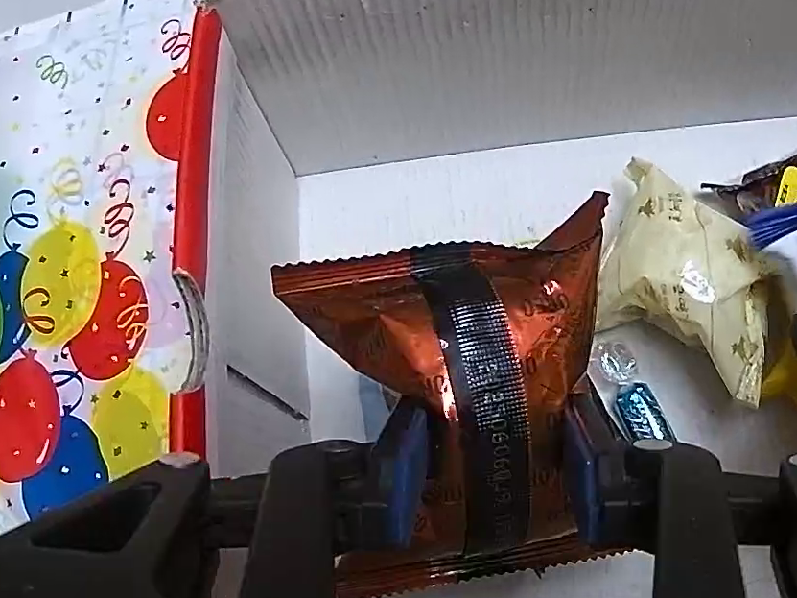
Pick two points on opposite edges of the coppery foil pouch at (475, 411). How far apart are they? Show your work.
True size ≈ 7.5 cm
Edges: (440, 243), (509, 569)
Apparent size = √((509 - 440)² + (569 - 243)²) = 333 px
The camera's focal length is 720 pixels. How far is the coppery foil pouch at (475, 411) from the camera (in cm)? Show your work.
Distance = focal length × true size / apparent size = 720 × 7.5 / 333 = 16.2 cm
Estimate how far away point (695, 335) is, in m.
0.218
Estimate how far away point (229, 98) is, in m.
0.201
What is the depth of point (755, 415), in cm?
23.9
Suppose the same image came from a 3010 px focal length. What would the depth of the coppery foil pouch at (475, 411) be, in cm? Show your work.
Distance = focal length × true size / apparent size = 3010 × 7.5 / 333 = 67.8 cm
